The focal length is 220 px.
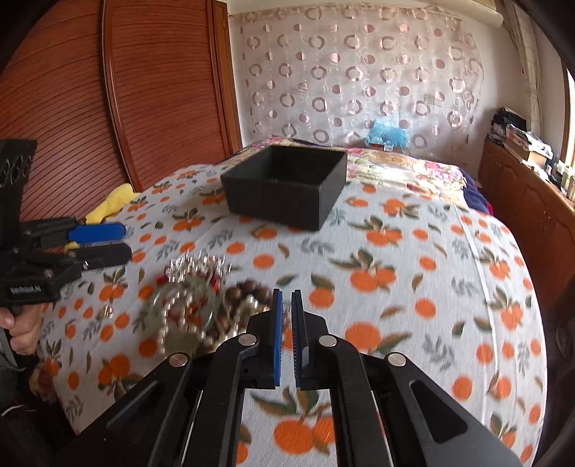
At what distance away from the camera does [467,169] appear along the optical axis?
1.462m

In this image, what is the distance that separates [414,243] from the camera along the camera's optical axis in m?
0.220

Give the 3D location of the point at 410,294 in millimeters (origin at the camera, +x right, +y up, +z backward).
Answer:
(111, -47, -171)

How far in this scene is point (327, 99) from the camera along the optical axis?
1693mm

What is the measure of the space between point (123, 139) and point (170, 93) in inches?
13.77

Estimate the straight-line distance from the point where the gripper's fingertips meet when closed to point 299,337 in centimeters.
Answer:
4.8

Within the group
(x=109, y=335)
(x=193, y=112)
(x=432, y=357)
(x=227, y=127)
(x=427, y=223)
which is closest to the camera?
(x=432, y=357)

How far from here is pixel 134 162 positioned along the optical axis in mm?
751

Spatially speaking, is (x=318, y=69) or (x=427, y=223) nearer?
(x=427, y=223)

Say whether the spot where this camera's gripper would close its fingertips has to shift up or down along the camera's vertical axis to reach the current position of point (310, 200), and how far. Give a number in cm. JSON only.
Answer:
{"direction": "up", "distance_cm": 7.8}

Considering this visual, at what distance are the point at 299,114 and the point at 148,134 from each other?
1539 mm

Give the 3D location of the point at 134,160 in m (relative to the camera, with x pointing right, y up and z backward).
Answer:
(-0.663, 0.356, -0.748)

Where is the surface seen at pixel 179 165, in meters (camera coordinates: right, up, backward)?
(-0.562, 0.403, -1.015)

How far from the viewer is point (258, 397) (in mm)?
121

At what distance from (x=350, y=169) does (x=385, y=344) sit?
1.083 m

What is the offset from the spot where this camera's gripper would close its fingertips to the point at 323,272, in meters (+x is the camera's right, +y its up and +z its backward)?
(0.033, 0.009, -0.073)

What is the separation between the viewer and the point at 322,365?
7.1cm

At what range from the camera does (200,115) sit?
103.6 centimetres

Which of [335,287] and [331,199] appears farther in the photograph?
[331,199]

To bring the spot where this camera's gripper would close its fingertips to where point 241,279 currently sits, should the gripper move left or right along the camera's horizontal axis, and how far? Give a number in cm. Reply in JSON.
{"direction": "left", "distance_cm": 4.3}

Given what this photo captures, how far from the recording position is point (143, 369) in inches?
5.18

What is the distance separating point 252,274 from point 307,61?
211.9 centimetres

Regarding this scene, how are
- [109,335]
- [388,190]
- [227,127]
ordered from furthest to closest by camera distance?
[227,127] → [388,190] → [109,335]

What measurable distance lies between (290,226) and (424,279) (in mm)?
159

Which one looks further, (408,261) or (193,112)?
(193,112)

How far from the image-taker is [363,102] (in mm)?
1600
